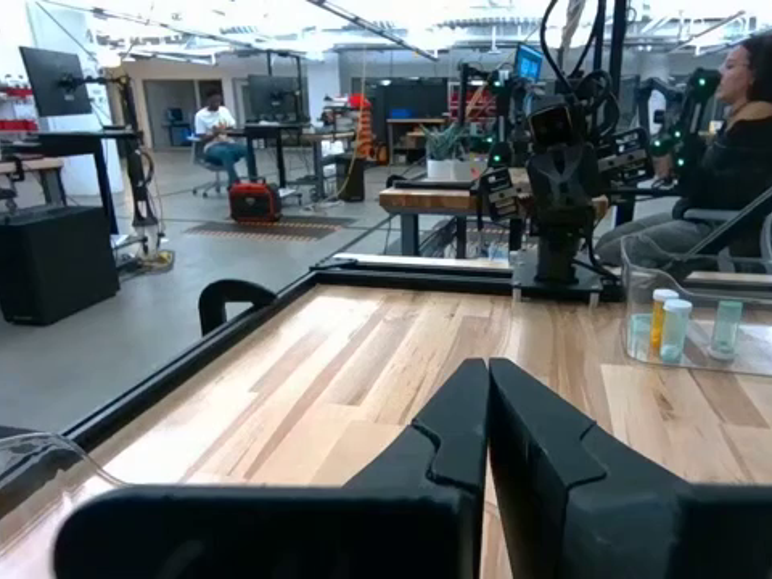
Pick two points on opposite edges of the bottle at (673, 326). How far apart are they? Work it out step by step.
True span ≈ 7.0 cm
Edge pixels: (666, 362), (679, 299)
Span in the image = √((679 - 666)² + (362 - 299)²) = 64 px
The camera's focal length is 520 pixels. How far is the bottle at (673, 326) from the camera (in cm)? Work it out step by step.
Distance from the camera = focal length × true span / span in the image = 520 × 7.0 / 64 = 56.9 cm
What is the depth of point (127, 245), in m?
3.755
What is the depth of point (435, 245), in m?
2.231
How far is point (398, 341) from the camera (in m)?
0.617
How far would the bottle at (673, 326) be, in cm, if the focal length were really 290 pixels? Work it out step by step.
Distance from the camera = focal length × true span / span in the image = 290 × 7.0 / 64 = 31.7 cm
